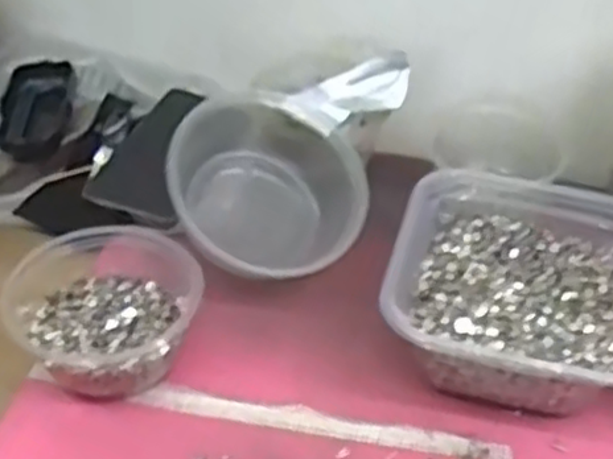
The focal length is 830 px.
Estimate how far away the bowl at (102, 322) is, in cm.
53.9
